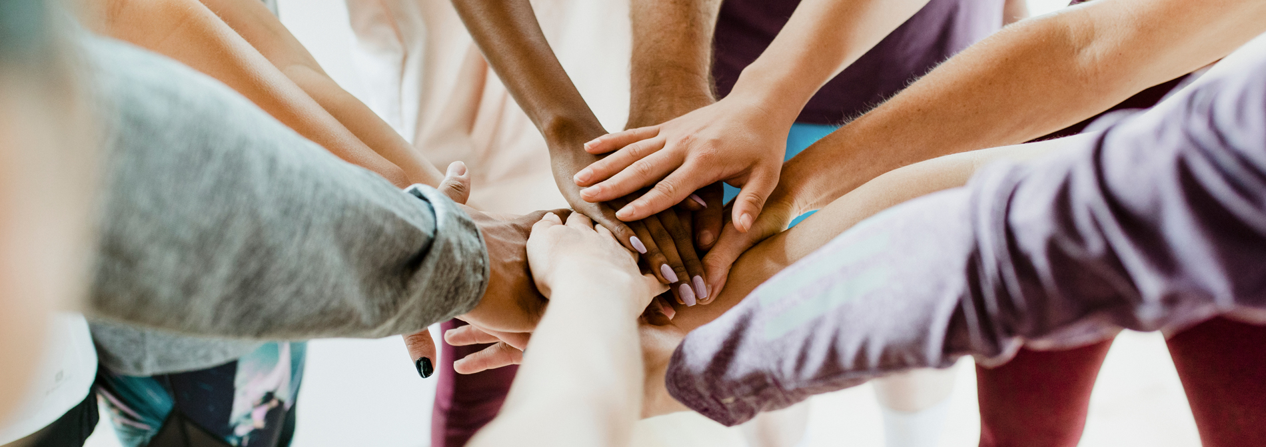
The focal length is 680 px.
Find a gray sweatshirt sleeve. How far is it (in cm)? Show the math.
Pixel: (256, 221)
Edge pixels: (104, 160), (468, 308)
Size in pixels = sqrt((468 - 104)^2 + (308 - 160)^2) = 393 px
Actual size ≈ 27.0 cm
Depth = focal length * actual size / size in pixels = 680 * 27.0 / 393 = 46.7 cm
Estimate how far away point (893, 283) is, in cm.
44.9
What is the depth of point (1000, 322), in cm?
42.5
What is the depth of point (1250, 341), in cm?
65.7
